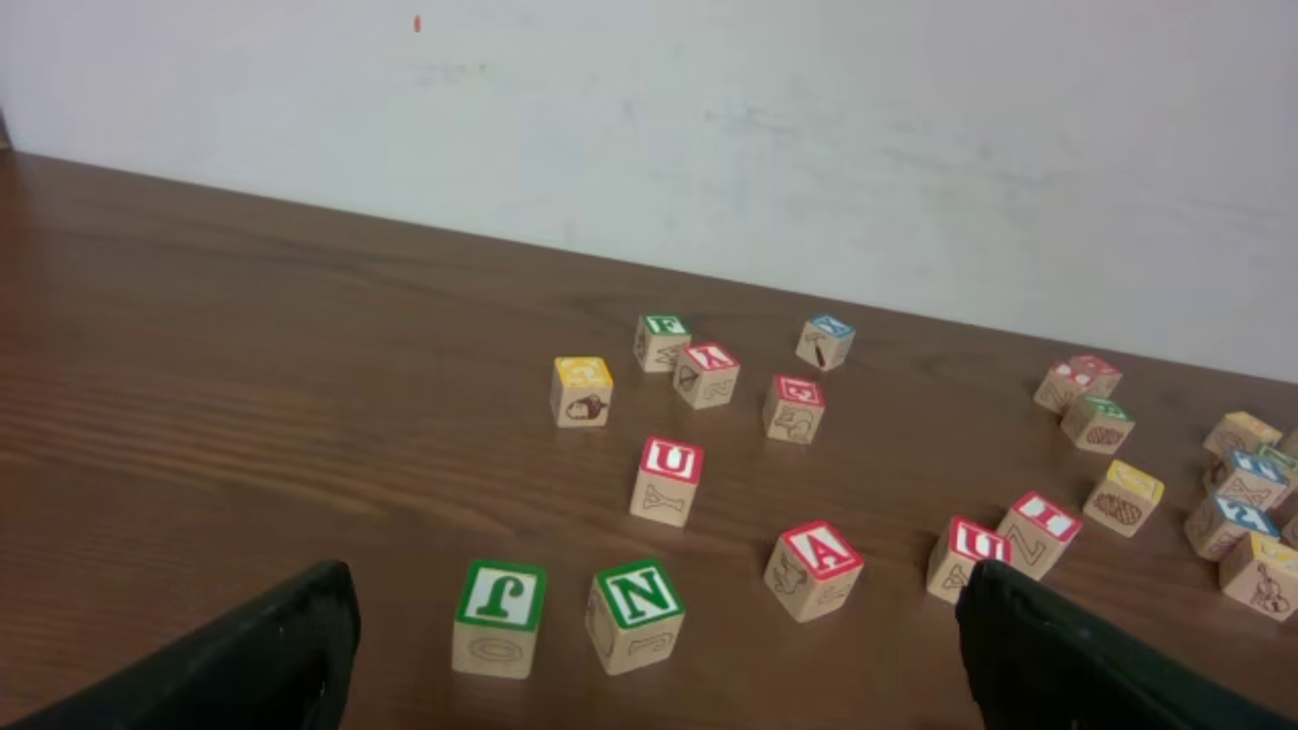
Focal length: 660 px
[INFO] the cube seen at (633, 605)_width: 4.1 centimeters
[INFO] the cube seen at (633, 605) distance from lens: 25.5 centimeters
